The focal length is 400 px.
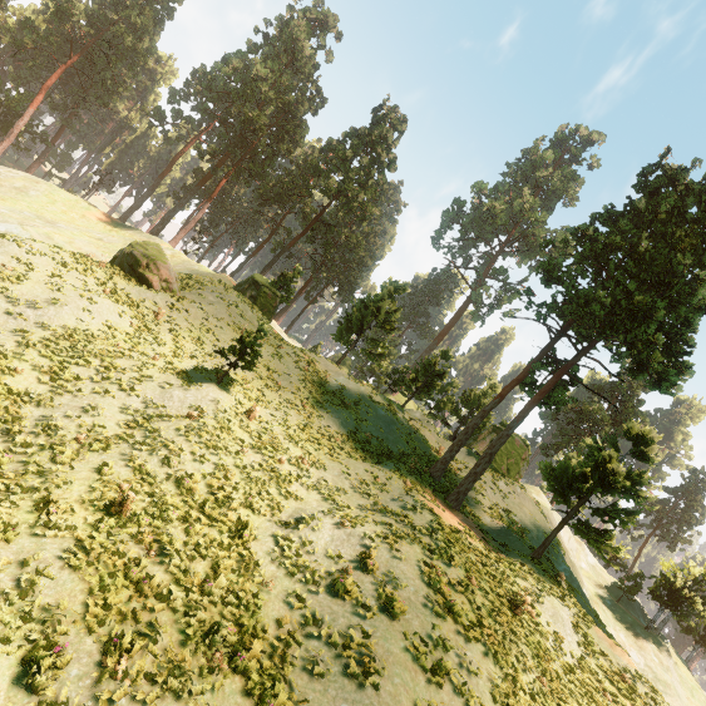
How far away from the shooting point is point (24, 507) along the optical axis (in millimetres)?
9578

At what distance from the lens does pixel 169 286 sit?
26.6 meters

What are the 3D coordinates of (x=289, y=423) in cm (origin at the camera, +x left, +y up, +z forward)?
(328, -357, 2010)

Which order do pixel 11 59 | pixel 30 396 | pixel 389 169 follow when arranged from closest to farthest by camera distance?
pixel 30 396 < pixel 389 169 < pixel 11 59

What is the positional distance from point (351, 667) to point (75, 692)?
5440 millimetres

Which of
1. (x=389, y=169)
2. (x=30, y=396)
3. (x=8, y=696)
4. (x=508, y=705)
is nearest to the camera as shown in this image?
(x=8, y=696)

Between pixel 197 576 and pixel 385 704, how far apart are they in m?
5.15

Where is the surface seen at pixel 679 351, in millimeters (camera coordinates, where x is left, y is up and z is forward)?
(-16939, 42, 21721)

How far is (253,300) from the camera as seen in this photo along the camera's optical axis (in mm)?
37474

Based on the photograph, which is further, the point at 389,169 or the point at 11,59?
the point at 11,59

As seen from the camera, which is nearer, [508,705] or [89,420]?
[508,705]

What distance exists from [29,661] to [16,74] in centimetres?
8601

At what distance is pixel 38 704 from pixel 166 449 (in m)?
8.24

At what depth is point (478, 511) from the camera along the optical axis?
25.2 meters

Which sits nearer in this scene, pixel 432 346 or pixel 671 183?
pixel 671 183

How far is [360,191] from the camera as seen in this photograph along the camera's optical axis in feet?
165

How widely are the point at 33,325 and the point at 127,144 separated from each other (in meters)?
77.6

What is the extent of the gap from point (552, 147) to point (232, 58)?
55091 millimetres

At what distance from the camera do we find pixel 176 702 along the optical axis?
23.4ft

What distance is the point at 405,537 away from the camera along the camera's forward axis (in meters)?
14.2

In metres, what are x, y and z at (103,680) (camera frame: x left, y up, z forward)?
(4.36, -5.71, 6.72)

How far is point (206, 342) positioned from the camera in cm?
2433

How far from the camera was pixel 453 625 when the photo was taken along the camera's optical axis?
11.6 metres
